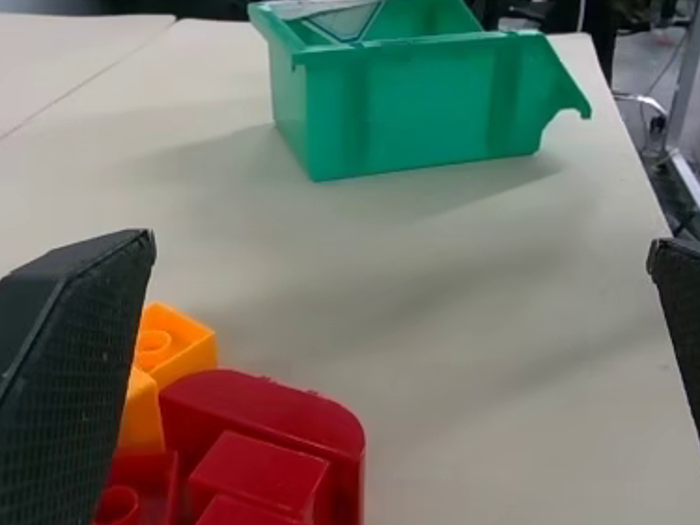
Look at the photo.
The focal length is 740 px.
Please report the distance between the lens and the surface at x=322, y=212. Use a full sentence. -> The depth at the surface at x=322, y=212 is 37.3 centimeters.
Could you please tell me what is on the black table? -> The table is actually a pale off-white, and it has a green bin and some red and orange blocks on it.
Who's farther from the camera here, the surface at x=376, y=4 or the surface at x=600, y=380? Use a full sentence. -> In terms of distance to the camera, between the surface at x=376, y=4 and the surface at x=600, y=380 the larger belongs to the surface at x=376, y=4.
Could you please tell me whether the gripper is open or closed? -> It is open.
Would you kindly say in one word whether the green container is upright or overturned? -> Upright
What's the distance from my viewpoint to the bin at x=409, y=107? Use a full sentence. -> Relative to the camera, the bin at x=409, y=107 sits at a depth of 39.6 centimeters.
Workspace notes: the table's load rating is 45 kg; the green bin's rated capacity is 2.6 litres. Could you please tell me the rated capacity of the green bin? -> The green bin's rated capacity is 2.6 litres.
